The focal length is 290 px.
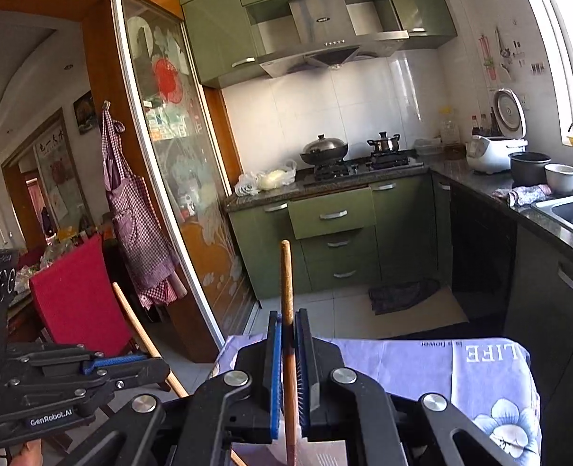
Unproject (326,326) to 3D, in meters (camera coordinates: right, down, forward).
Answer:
(0.247, 0.577, 1.739)

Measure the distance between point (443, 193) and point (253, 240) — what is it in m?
1.180

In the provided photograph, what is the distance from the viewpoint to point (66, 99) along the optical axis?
2159 millimetres

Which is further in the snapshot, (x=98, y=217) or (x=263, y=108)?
(x=98, y=217)

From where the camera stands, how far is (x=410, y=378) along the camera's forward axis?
421 mm

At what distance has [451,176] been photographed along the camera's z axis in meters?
1.260

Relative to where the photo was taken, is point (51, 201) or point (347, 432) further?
point (51, 201)

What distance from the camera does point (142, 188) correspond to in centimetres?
122.3

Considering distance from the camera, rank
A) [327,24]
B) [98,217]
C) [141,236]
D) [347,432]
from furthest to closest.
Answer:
1. [98,217]
2. [327,24]
3. [141,236]
4. [347,432]

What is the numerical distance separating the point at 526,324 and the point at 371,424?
105.2 centimetres

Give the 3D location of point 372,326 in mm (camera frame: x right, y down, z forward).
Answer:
(513, 548, 1619)

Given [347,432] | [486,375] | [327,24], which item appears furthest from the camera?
[327,24]

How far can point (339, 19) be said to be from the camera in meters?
1.516

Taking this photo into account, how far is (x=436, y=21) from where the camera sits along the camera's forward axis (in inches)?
52.90

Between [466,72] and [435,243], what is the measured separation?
1.225 metres

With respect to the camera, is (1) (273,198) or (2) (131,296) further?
(2) (131,296)

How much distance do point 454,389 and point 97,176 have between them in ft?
10.290

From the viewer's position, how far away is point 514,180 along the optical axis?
940 millimetres

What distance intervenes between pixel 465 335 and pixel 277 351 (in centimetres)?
157.1

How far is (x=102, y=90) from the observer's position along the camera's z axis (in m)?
1.112

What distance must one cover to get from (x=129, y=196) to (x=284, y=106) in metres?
1.372

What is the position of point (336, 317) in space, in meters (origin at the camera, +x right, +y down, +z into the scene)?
(0.323, 0.535, 1.790)

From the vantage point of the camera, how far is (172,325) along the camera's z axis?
2.116 metres
